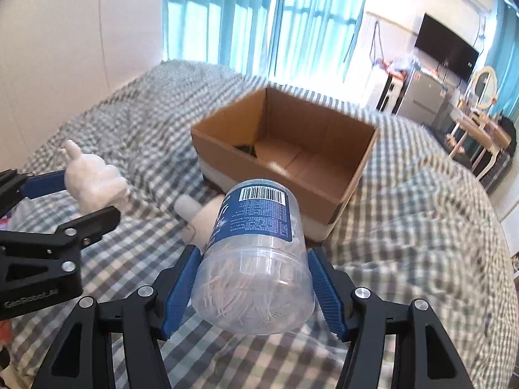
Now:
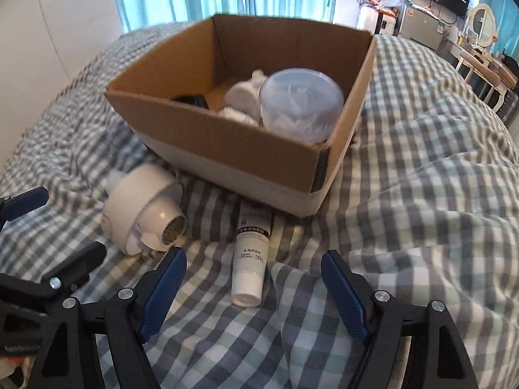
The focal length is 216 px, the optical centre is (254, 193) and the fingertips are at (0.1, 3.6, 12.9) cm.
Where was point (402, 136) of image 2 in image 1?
[384, 199]
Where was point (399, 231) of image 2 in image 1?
[372, 254]
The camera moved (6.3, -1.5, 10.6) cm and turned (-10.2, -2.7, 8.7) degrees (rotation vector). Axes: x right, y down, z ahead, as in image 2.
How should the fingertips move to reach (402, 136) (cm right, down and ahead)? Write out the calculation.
In image 1: (384, 199)
Lens distortion: too large to triangulate
Estimated depth ≈ 18.3 cm
Right of the camera ≈ 15.6 cm
Down from the camera ≈ -6.1 cm
From the fingertips = (right, down, depth) − fingertips = (15.6, -6.1, 18.3) − (0.1, 3.6, 12.9) = (15.5, -9.7, 5.4) cm
If I closed now, would that point be between the fingertips? no
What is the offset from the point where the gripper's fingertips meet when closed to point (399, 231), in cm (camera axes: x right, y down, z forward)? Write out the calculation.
In image 1: (372, 254)
Lens distortion: too large to triangulate
Estimated depth ≈ 11.7 cm
Right of the camera ≈ 9.5 cm
Down from the camera ≈ 2.5 cm
From the fingertips = (right, down, depth) − fingertips = (9.5, 2.5, 11.7) − (0.1, 3.6, 12.9) = (9.4, -1.1, -1.2) cm
If I closed now, would that point be between the fingertips? no
